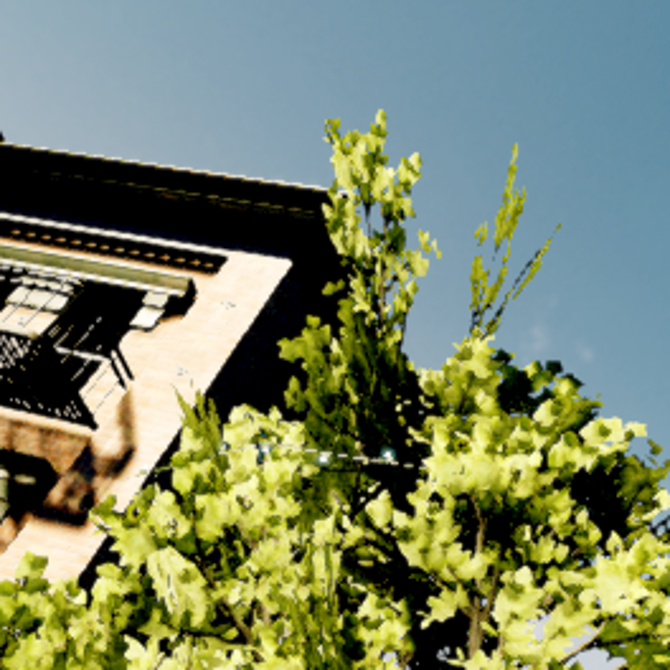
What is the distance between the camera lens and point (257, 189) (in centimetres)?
1121

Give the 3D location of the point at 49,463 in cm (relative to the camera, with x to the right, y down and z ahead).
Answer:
(-286, 137, 870)

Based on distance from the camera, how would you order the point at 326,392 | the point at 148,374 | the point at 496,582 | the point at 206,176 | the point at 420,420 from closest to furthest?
the point at 496,582 < the point at 420,420 < the point at 326,392 < the point at 148,374 < the point at 206,176

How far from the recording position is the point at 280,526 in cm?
533

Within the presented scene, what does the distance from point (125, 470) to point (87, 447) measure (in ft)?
1.87

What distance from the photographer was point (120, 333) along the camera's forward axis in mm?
10564

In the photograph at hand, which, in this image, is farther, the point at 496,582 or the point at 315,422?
the point at 315,422

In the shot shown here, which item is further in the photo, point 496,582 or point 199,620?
point 199,620

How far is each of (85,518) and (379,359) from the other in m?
3.89

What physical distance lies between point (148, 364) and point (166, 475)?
4.85 feet

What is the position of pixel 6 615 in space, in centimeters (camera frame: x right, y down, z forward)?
(-168, 148, 434)

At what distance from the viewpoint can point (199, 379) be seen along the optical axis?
9.21m

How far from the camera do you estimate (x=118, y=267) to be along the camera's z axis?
36.0 feet

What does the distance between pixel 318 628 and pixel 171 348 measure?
198 inches

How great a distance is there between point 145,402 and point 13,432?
5.05ft

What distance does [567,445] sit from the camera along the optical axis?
4.53m

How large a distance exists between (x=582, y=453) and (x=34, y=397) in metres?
7.27

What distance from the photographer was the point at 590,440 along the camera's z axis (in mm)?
4510

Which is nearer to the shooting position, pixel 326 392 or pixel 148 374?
pixel 326 392

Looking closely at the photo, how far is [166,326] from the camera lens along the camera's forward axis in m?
10.4

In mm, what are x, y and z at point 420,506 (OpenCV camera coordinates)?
(511, 1023, 4665)

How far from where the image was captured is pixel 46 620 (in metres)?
4.70

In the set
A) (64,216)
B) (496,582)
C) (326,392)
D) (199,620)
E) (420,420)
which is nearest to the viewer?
(496,582)
